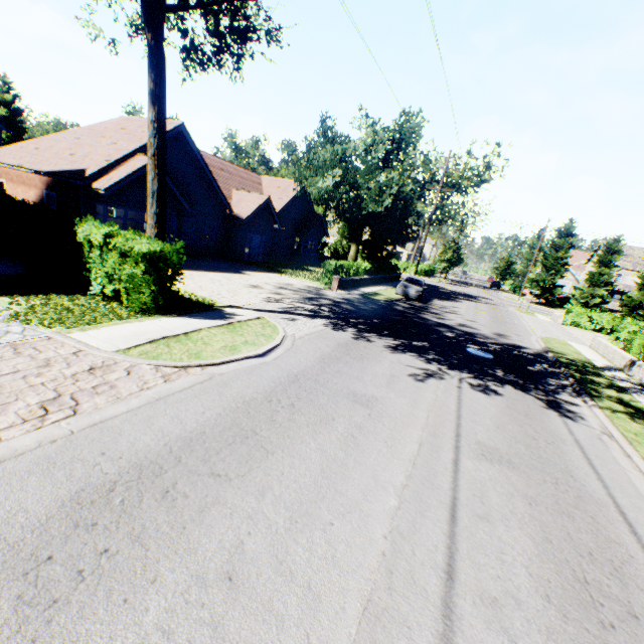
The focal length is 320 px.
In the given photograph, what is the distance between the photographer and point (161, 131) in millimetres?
9469

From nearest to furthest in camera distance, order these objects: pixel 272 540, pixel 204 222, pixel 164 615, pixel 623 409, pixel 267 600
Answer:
pixel 164 615 < pixel 267 600 < pixel 272 540 < pixel 623 409 < pixel 204 222

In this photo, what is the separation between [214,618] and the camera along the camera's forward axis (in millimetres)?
2850

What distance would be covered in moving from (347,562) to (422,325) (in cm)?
1412

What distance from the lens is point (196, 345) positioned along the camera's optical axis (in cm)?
812

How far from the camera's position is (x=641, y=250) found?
57.2 meters

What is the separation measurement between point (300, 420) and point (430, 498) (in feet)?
8.25

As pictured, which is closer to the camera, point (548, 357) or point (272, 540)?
point (272, 540)

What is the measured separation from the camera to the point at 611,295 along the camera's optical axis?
5638 cm

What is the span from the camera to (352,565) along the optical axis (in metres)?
3.59

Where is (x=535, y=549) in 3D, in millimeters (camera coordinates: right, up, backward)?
(2864, -3052, -4312)

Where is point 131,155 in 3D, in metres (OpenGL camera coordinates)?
(-9.88, 8.63, -16.69)

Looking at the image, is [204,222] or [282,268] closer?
[204,222]

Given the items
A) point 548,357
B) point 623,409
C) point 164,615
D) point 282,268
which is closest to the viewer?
point 164,615

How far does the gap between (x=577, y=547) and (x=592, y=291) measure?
2011 inches

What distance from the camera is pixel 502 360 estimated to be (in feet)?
43.8

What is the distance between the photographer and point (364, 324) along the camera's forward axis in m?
14.2

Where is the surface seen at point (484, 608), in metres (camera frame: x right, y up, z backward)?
(1.73, -3.05, -3.43)

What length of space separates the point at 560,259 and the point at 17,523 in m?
55.9

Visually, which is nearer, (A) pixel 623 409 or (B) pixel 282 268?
(A) pixel 623 409

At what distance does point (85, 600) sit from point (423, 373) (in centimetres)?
877

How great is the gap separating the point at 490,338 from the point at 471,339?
6.64 feet

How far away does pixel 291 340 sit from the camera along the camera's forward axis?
10211 mm
